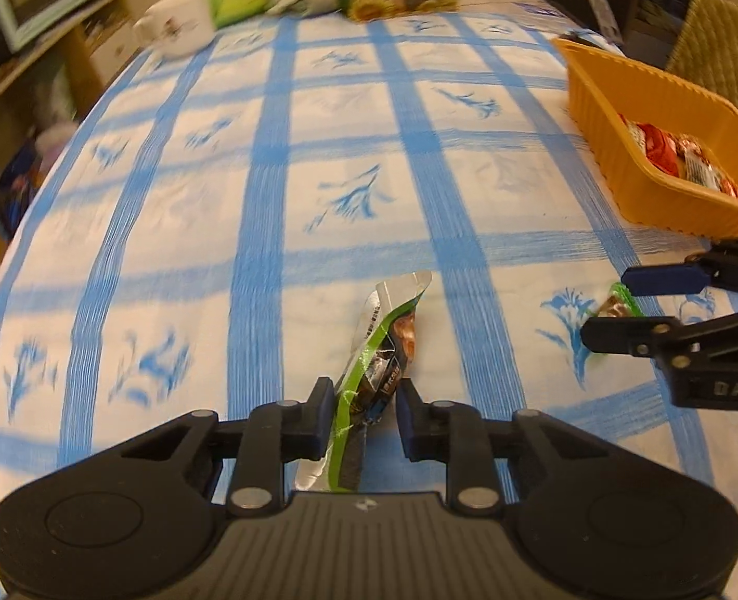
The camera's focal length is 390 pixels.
Prompt: How far is pixel (347, 12) from where the picture was taken? Don't use digits.
Response: Forty-three centimetres

Prompt: Looking at this photo, what's the depth of pixel (582, 88)? Don't use digits.
Response: Twenty-six centimetres

Prompt: How much farther from the camera is pixel (521, 69) than pixel (658, 339)? Don't use digits.
Response: Twenty-three centimetres

Prompt: depth from camera for pixel (552, 378)
Don't use digits.
Response: Nineteen centimetres

Prompt: Which is further into the scene, pixel (319, 31) or pixel (485, 289)?
Response: Pixel (319, 31)

Prompt: How far would I have to move to get from pixel (485, 289) to pixel (582, 88) in a straight line? Don't use digits.
Response: Twenty-one centimetres

